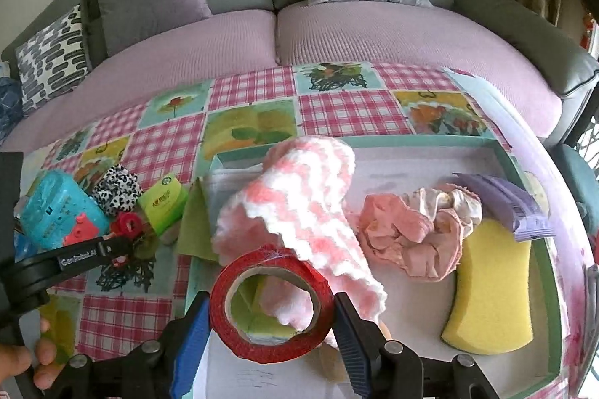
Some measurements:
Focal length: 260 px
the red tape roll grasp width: 5.1 centimeters
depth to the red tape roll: 11.7 centimeters
